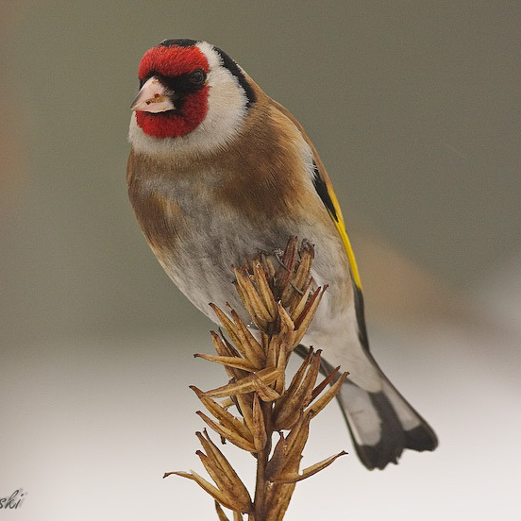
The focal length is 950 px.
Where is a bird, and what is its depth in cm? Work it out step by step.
Pixel: (251, 209)
Endpoints: (145, 54), (417, 450)
Span in the image = √((417 - 145)² + (450 - 54)²) = 480 px
Real span ≈ 11.5 cm
Depth = focal length · real span / span in the image = 950 · 11.5 / 480 = 22.8 cm
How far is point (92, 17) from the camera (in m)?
0.324
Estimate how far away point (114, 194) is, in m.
0.320
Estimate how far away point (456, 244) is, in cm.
31.0
